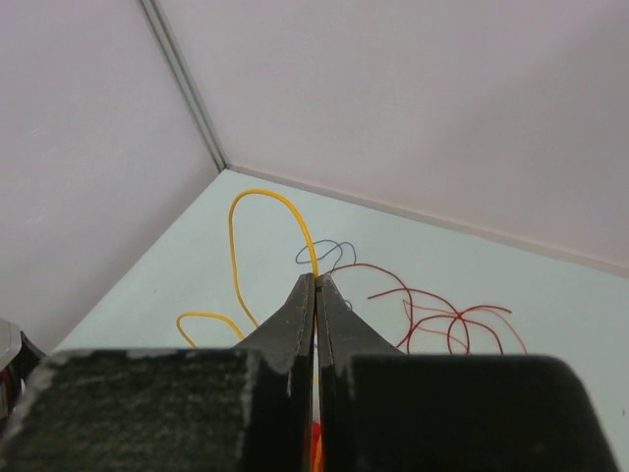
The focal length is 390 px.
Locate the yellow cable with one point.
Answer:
(276, 196)

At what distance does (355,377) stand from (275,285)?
74.2 cm

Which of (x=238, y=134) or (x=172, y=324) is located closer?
(x=172, y=324)

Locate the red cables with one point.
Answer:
(447, 314)

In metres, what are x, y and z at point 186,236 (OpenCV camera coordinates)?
(-0.312, -0.005, 0.903)

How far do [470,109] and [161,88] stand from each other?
65.9 cm

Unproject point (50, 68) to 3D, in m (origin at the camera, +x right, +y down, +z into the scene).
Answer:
(-0.469, -0.297, 0.664)

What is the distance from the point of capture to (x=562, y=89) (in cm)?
51.9

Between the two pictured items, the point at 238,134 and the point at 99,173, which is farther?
the point at 238,134

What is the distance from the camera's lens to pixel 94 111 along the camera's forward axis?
2.458 feet

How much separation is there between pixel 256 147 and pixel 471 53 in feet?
1.82

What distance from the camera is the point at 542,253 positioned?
2.336ft

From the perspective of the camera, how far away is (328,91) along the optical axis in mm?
716

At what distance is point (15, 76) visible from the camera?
2.050ft

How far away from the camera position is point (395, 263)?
2.467 ft

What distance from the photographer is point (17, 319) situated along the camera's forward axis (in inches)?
29.27

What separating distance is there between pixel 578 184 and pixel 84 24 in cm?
89.3

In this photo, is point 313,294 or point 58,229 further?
point 58,229

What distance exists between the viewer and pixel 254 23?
68.6cm
